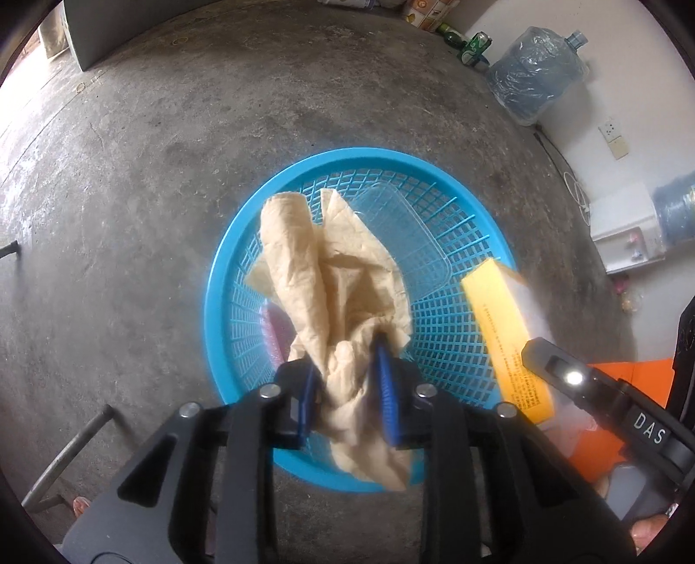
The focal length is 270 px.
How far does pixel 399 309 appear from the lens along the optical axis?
0.117 m

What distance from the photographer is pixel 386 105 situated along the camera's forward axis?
49.7cm

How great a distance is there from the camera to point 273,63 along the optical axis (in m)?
0.429

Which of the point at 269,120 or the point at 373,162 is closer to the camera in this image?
the point at 373,162

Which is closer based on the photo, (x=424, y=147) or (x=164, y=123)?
(x=164, y=123)

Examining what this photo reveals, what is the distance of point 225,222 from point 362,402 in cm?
34.3

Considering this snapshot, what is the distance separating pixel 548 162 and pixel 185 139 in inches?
44.84

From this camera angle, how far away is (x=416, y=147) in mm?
496

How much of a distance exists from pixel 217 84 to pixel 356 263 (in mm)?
536

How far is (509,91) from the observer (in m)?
0.663

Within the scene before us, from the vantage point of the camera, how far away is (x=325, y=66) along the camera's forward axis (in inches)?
18.55

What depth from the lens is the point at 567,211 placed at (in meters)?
0.726

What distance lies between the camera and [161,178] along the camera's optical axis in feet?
1.060

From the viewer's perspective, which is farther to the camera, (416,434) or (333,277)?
(333,277)

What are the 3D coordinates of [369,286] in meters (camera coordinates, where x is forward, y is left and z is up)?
(0.112, -0.008, -0.004)

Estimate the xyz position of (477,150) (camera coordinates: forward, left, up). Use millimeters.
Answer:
(572, -324, 325)

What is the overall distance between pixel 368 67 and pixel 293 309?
685mm
